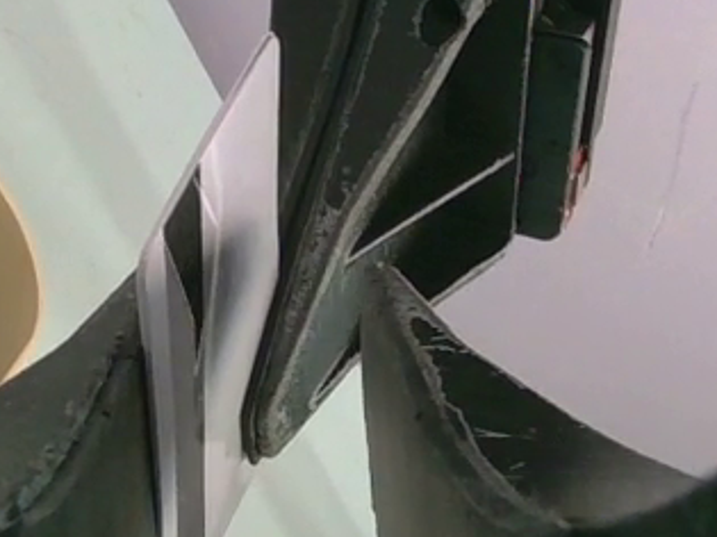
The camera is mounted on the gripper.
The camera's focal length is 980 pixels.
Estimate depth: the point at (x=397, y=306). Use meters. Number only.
0.123

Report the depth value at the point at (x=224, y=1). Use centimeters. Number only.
72.1

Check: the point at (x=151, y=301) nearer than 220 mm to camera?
yes

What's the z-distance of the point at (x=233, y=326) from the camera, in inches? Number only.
6.3

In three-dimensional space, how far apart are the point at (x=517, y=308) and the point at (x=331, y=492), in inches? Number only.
11.3

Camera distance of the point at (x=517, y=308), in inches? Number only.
32.0

